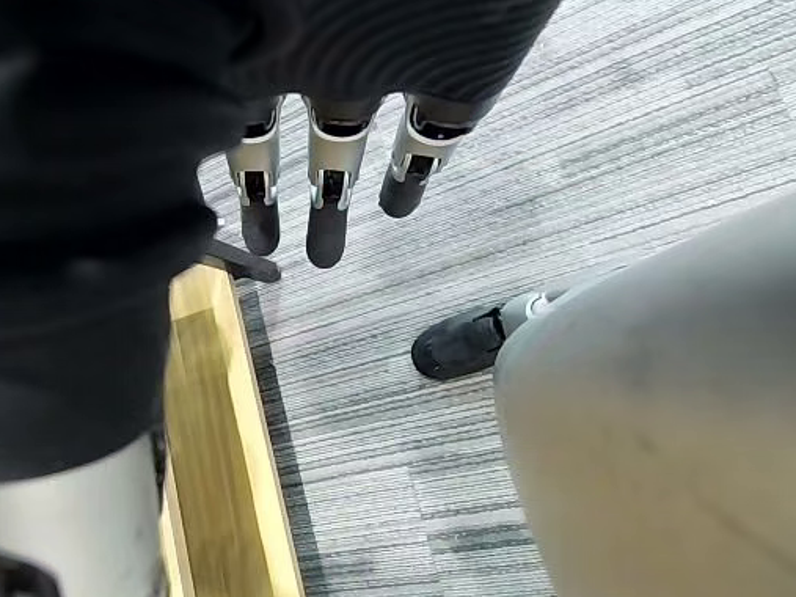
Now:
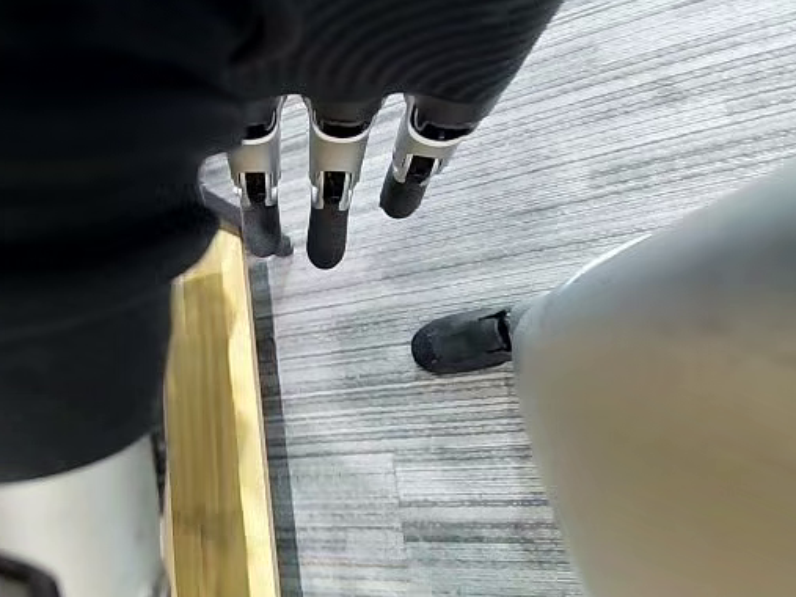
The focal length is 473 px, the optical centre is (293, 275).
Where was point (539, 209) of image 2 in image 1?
[517, 204]
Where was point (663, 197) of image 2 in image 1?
[637, 176]
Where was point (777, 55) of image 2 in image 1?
[725, 25]
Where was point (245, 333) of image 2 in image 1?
[244, 366]
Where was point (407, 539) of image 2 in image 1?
[434, 552]
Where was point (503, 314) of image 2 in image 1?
[496, 312]
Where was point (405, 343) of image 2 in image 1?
[405, 352]
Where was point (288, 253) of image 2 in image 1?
[277, 279]
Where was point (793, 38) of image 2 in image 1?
[737, 7]
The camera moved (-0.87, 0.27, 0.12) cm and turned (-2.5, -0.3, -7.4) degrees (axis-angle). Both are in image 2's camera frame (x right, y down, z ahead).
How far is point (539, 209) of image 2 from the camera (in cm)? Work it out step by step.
Match in image 1: (517, 204)
Lens distortion: small
Without the rotation = (517, 204) rotated by (2.5, 0.3, 7.4) degrees = (530, 213)
Parallax in x = 530 - 539 = -9 px, too small to triangulate
Depth ~ 51.1 cm
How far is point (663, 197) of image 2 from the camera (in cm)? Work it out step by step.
Match in image 1: (637, 176)
Lens distortion: small
Without the rotation = (637, 176) rotated by (2.5, 0.3, 7.4) degrees = (655, 200)
Parallax in x = 655 - 663 = -8 px, too small to triangulate
Depth ~ 47.2 cm
